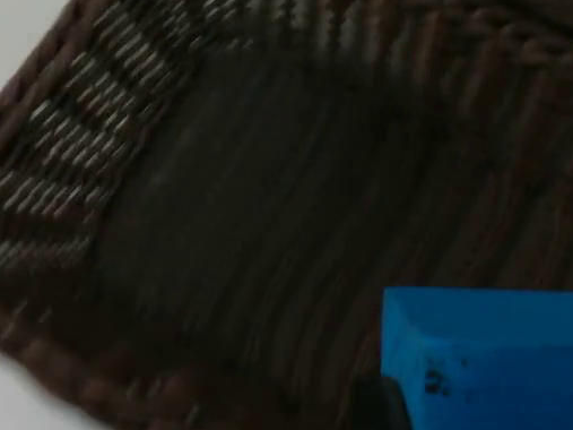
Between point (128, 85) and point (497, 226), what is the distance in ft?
0.527

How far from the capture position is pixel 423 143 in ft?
0.967

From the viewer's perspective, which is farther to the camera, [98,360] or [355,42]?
[355,42]

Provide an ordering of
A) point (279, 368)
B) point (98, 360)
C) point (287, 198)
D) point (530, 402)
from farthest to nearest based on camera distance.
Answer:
1. point (287, 198)
2. point (279, 368)
3. point (98, 360)
4. point (530, 402)

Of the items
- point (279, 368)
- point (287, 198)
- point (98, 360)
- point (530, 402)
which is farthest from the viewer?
point (287, 198)

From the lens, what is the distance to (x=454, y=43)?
0.265 m

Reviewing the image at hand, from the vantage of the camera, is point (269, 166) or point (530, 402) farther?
point (269, 166)

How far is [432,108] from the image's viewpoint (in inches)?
11.51

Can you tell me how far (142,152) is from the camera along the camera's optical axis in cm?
29.4

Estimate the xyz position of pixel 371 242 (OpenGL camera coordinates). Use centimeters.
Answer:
(3.5, -1.1, -28.2)

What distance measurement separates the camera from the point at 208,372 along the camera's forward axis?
0.252m

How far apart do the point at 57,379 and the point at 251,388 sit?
0.071 m

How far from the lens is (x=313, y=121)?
29.8 centimetres

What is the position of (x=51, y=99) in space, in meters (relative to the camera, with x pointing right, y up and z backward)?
(-0.086, 0.042, -0.253)

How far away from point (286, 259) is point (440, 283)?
6.2cm

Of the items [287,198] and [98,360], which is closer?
[98,360]

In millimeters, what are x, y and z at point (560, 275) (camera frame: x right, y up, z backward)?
(109, -24, -276)

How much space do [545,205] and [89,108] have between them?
0.613 ft

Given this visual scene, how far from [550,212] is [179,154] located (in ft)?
0.512

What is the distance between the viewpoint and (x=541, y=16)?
9.95 inches

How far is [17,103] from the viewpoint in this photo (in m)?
0.248

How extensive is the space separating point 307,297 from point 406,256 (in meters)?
0.043

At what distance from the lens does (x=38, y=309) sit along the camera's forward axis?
236 mm
